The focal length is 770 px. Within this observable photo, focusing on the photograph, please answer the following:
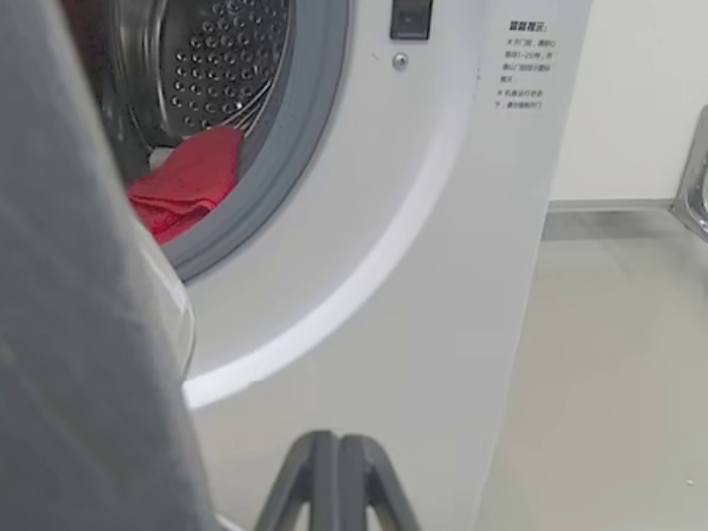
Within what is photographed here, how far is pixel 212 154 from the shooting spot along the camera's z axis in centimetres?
48.8

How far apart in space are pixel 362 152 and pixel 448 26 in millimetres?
80

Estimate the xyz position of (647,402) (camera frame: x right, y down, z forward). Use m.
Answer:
(0.354, 0.165, 0.911)

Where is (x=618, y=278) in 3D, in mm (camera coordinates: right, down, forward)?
(405, 23, 1181)

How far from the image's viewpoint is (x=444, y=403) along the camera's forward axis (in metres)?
0.54

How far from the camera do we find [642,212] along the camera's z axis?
4.589 feet

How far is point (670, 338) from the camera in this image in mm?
1037

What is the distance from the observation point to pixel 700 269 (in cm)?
122.6

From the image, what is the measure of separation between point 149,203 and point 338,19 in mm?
157

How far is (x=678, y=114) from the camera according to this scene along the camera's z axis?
3.862ft

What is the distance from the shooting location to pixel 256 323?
19.03 inches

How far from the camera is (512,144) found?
17.72 inches

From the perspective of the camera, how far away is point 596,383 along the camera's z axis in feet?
3.08

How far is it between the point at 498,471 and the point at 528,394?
0.15m

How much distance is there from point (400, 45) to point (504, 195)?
0.346 feet

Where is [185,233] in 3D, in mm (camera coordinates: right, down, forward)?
(-96, -17, 447)
